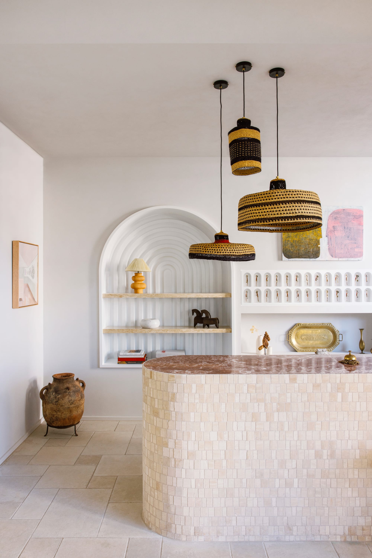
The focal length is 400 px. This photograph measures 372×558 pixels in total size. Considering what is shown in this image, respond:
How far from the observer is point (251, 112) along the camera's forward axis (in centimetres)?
332

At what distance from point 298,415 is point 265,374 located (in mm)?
319

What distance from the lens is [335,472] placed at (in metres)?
2.42

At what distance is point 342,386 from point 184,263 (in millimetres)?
2798

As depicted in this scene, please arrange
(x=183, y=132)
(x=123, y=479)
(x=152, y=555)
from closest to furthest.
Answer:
(x=152, y=555)
(x=123, y=479)
(x=183, y=132)

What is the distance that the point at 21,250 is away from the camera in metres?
3.88

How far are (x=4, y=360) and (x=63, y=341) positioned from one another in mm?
1038

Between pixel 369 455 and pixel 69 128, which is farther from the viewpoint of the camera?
pixel 69 128

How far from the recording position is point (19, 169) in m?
3.92

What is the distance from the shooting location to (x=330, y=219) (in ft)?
15.3

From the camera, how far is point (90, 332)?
15.0ft

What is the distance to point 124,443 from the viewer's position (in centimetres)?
392

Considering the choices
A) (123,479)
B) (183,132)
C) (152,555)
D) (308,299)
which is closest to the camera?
(152,555)

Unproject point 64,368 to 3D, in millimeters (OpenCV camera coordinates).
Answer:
(-1396, 1029, 4578)

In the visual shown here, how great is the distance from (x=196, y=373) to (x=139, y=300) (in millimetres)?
2515

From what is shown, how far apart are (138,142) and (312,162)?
2.05m

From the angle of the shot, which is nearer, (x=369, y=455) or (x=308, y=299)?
(x=369, y=455)

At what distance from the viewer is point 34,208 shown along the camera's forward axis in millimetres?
4324

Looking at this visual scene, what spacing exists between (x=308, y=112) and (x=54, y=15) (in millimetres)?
2071

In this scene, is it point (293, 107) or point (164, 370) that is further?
point (293, 107)

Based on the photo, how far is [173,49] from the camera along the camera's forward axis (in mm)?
2387

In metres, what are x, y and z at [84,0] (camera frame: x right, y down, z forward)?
(-0.60, -1.64, 2.34)

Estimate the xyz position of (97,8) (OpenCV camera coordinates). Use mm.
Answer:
(-519, -1591, 2338)
